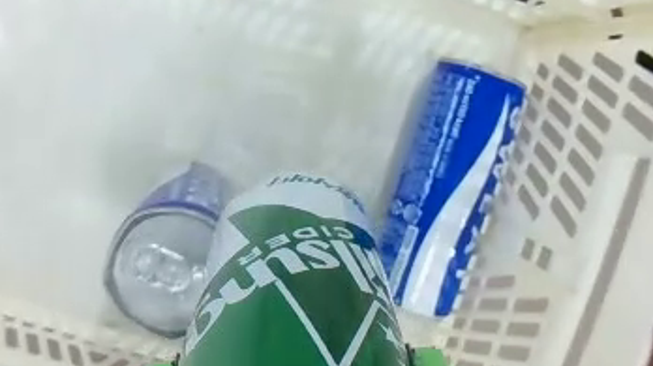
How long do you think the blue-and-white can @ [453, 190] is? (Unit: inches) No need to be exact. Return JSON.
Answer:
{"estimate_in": 5}
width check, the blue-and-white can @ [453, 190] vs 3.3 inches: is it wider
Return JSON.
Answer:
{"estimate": false}
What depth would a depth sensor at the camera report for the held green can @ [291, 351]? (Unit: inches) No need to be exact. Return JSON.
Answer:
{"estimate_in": 5}
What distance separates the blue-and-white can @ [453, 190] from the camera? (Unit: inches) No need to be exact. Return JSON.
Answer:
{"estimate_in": 13}
